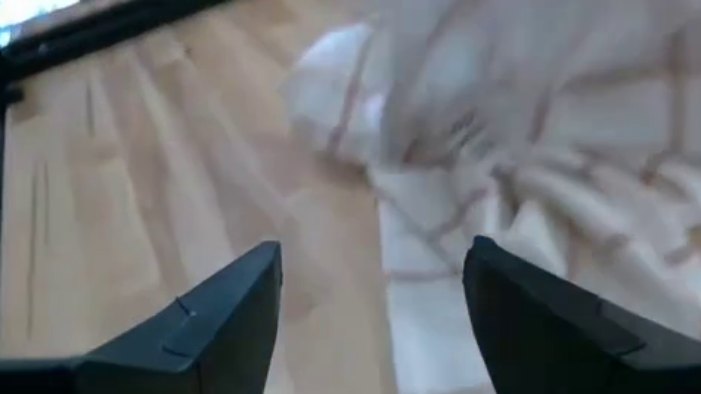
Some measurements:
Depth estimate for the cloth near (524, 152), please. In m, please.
about 0.283m
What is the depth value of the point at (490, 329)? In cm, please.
about 9.2cm
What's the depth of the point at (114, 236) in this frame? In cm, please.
about 31.5cm
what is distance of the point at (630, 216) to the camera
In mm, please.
about 253mm
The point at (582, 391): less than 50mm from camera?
no
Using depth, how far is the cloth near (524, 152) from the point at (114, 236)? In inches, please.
about 10.5in
